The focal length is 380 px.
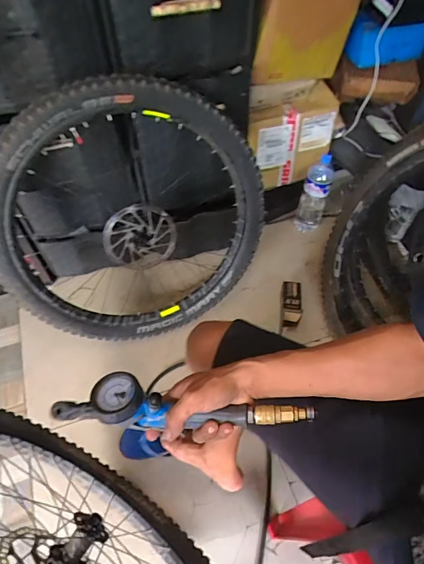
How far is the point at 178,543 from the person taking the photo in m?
0.81

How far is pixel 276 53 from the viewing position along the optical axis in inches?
39.57

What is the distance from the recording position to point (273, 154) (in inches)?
46.13

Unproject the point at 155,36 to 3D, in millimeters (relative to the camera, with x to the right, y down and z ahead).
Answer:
(-121, -531, 828)

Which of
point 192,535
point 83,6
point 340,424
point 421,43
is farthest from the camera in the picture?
point 421,43

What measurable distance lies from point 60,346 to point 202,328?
0.69 meters

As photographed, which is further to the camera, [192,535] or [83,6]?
[192,535]

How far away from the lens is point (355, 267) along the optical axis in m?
1.19

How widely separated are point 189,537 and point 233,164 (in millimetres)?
887

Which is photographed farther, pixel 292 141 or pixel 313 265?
pixel 313 265

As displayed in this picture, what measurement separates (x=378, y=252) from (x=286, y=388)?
90.0 centimetres

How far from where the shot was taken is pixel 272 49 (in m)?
0.99

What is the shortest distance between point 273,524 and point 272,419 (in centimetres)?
57.2

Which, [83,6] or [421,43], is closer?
[83,6]

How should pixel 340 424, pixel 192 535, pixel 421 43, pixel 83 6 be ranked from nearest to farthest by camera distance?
pixel 340 424 < pixel 83 6 < pixel 192 535 < pixel 421 43

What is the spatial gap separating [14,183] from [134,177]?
1.106ft

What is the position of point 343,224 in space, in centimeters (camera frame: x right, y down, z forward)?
(40.7, -17.9, 118.3)

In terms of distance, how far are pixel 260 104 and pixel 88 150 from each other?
0.50m

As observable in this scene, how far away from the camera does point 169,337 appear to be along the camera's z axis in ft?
3.82

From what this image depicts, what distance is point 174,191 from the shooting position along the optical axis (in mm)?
1109

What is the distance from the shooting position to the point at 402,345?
17.29 inches

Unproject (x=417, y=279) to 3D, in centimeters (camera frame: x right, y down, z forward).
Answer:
(56.6, -0.8, 105.3)

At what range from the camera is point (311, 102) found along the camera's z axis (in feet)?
3.63
